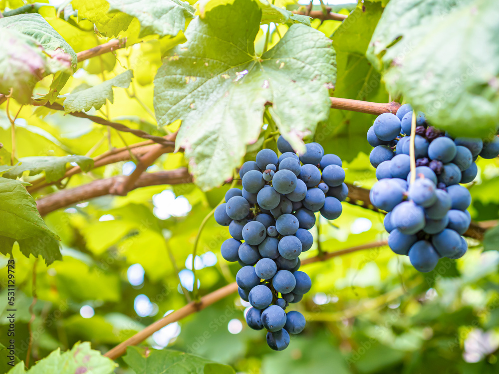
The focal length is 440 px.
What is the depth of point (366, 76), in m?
0.39
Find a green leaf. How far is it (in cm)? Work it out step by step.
Location: (96, 93)
Edges: (64, 109), (132, 76)
Size in the image = sqrt((132 - 64)**2 + (109 - 76)**2) = 76 px
Real size ~ 5.8 cm
Distance = focal length * real size / size in the image = 440 * 5.8 / 76 = 33.6 cm
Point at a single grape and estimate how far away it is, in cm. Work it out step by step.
Location: (423, 256)
Edges: (416, 242), (430, 271)
Size in the image = sqrt((430 - 416)**2 + (271 - 242)**2) = 32 px
Real size ~ 1.8 cm
Distance = focal length * real size / size in the image = 440 * 1.8 / 32 = 24.8 cm
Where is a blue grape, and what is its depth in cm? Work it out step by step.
Location: (386, 194)
Edges: (370, 197), (403, 191)
Size in the image = sqrt((403 - 370)**2 + (197 - 191)**2) = 34 px
Real size ~ 1.9 cm
Distance = focal length * real size / size in the image = 440 * 1.9 / 34 = 24.6 cm
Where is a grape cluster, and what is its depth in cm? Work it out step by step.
Location: (279, 230)
Edges: (268, 345), (291, 146)
Size in the image = sqrt((291 - 268)**2 + (345 - 146)**2) = 200 px
Real size ~ 13.7 cm
Distance = focal length * real size / size in the image = 440 * 13.7 / 200 = 30.1 cm
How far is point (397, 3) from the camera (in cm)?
25.1
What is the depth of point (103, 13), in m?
0.32
